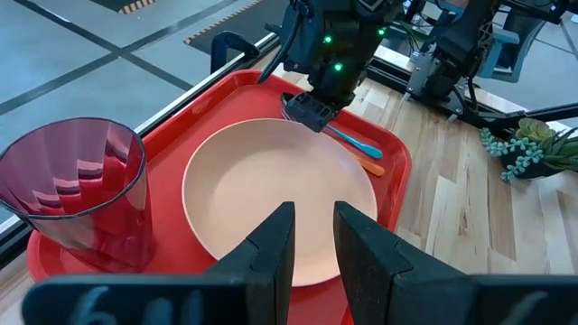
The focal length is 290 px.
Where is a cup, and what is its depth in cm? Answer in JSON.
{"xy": [75, 184], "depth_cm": 25.1}
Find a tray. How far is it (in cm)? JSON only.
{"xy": [237, 100], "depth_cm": 52.6}
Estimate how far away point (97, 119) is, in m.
0.230
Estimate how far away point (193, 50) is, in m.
2.136
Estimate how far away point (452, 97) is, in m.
0.651
